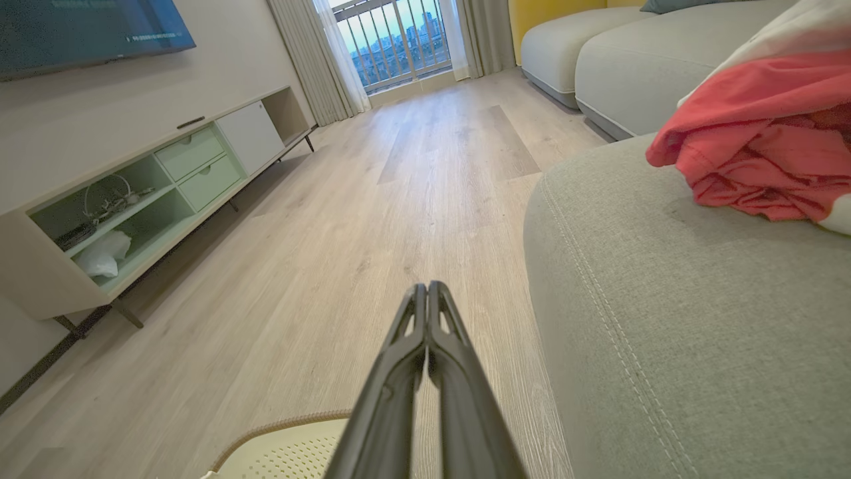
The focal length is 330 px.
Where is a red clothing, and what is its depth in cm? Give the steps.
Location: (754, 138)
Endpoints: (748, 62), (748, 213)
Apparent size = 213 - 62 = 151 px
True size ≈ 10.9 cm
Depth = focal length · true size / apparent size = 330 · 10.9 / 151 = 23.8 cm
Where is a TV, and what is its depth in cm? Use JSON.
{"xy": [60, 34], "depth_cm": 124.1}
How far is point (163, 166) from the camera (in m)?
1.31
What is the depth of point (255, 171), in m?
1.85
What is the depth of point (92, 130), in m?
1.39
